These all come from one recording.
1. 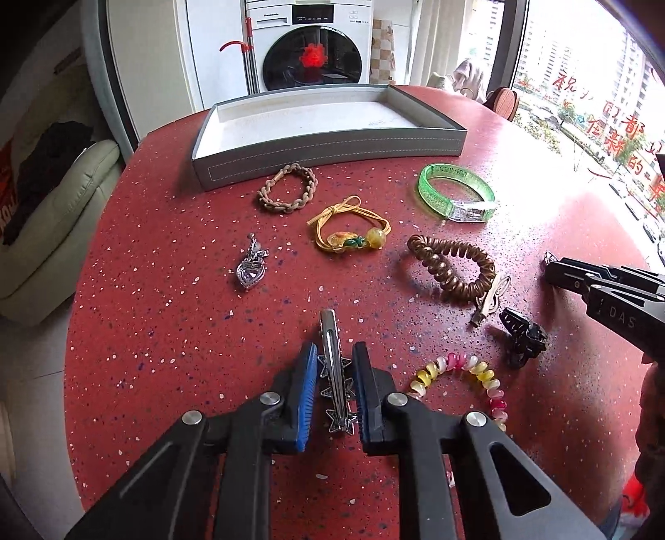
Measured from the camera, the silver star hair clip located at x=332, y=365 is 118 millimetres away.
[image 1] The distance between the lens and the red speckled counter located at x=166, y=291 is 153 millimetres.
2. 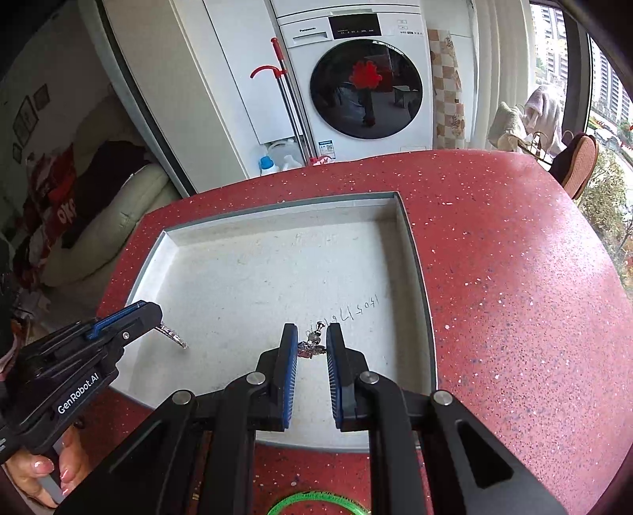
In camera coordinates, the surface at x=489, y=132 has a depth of 581 millimetres.
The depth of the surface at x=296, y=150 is 1108 millimetres.
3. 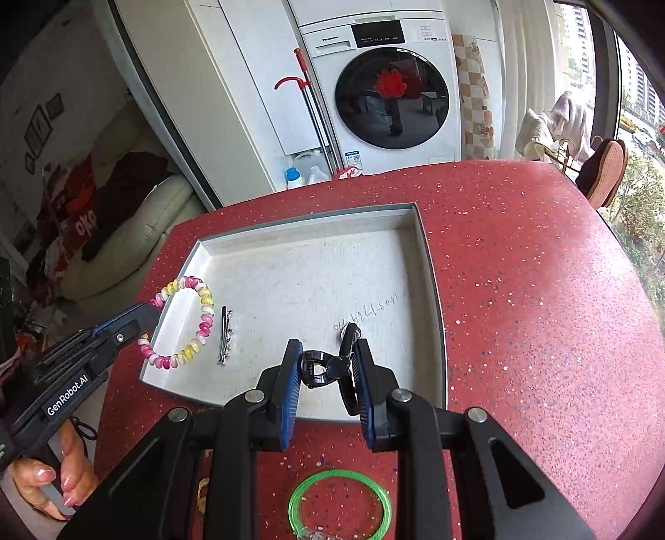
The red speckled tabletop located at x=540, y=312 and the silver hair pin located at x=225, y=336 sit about 315 millimetres from each other.
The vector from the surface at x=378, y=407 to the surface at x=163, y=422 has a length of 70 millimetres.
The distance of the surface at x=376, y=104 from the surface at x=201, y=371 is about 1126 millimetres.
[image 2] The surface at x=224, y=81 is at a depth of 716 millimetres.
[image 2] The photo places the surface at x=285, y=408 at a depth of 67 millimetres.
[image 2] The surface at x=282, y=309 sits 207 millimetres from the camera.
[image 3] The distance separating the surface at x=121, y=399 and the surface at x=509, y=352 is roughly 458 millimetres.
